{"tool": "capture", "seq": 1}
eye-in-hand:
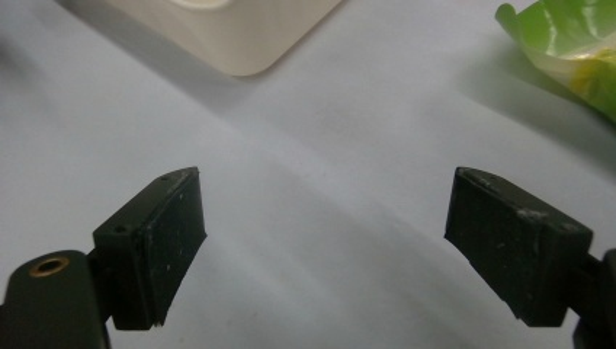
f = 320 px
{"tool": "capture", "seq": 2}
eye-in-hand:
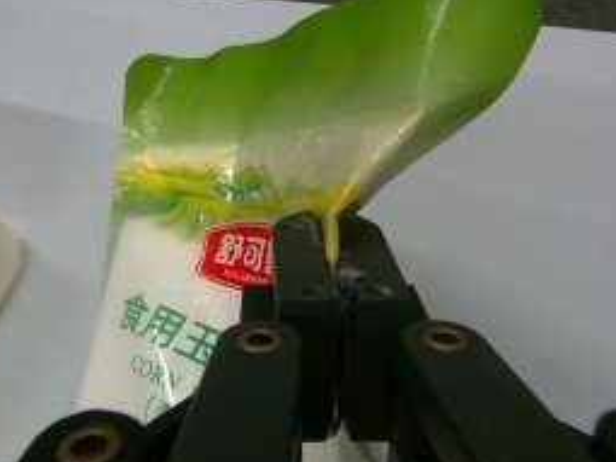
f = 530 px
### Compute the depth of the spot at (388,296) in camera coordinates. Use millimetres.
80

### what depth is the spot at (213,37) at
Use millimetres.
300

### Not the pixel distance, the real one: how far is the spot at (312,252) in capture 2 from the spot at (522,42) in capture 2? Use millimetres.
53

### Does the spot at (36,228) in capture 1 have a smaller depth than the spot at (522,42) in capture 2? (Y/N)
N

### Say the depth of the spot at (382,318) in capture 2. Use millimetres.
79

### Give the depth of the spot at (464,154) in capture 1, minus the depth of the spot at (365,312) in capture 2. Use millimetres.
60

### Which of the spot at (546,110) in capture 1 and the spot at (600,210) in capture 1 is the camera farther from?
spot at (546,110) in capture 1

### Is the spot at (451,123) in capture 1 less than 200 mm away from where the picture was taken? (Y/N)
Y

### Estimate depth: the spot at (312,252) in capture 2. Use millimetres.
93

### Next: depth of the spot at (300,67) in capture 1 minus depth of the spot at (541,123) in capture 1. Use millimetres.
36

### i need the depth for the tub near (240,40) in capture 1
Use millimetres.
145

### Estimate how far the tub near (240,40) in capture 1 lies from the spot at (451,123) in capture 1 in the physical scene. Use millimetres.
105

